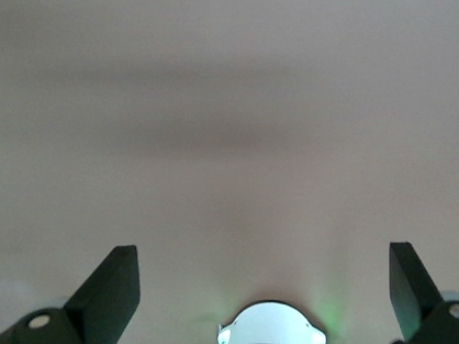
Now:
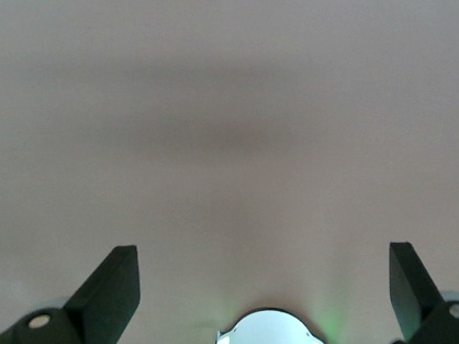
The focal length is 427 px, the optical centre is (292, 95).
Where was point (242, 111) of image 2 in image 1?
[234, 106]
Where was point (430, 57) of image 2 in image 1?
[419, 46]
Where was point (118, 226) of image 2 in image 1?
[116, 224]
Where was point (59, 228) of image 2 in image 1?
[59, 227]
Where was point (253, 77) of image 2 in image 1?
[243, 72]
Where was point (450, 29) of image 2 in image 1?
[438, 17]
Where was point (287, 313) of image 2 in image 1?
[286, 305]
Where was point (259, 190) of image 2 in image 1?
[254, 184]
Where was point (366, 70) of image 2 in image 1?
[355, 61]
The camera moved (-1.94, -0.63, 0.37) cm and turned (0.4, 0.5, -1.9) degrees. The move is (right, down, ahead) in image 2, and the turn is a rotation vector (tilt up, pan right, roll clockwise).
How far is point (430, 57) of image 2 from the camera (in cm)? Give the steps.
Same point in image 1: (419, 46)
Lens distortion: small
With the camera's turn undone = (419, 46) rotated by (-0.4, -0.5, 1.9) degrees = (416, 53)
Shift in x = 416 - 430 = -14 px
Pixels from centre = 416 - 292 = 124 px
Depth = (focal length * move right - pixels from centre * move ahead) / shift = (427 * (-1.94) - 124 * 0.37) / (-14) = (-828.38 - 45.88) / (-14) = -874.26 / (-14) = 62.4 cm
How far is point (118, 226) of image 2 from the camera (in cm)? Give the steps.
Same point in image 1: (116, 224)
Lens distortion: small
With the camera's turn undone = (116, 224) rotated by (-0.4, -0.5, 1.9) degrees = (107, 222)
Shift in x = 107 - 118 = -11 px
Pixels from centre = 107 - 292 = -185 px
Depth = (focal length * move right - pixels from centre * move ahead) / shift = (427 * (-1.94) - (-185) * 0.37) / (-11) = (-828.38 - (-68.45)) / (-11) = -759.93 / (-11) = 69.1 cm
